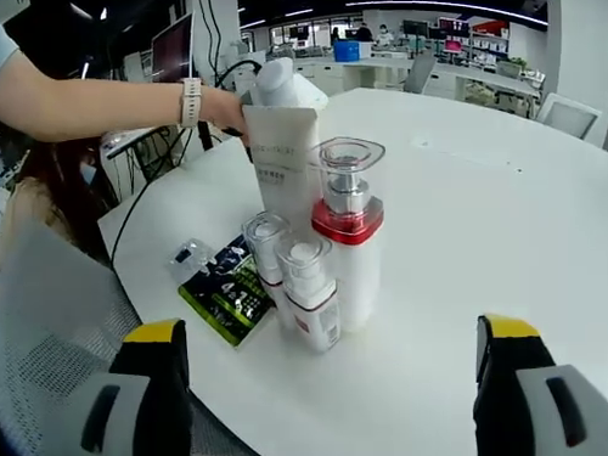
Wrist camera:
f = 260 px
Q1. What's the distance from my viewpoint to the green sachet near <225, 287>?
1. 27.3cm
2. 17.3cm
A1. 1

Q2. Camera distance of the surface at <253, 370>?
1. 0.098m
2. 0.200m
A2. 2

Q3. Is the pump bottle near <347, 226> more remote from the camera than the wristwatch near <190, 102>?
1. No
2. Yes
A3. 1

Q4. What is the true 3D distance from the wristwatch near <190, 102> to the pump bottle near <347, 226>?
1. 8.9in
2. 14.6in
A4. 1

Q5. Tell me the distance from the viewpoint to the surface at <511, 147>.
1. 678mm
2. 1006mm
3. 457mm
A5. 3

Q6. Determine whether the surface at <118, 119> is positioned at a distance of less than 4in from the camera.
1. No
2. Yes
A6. 1

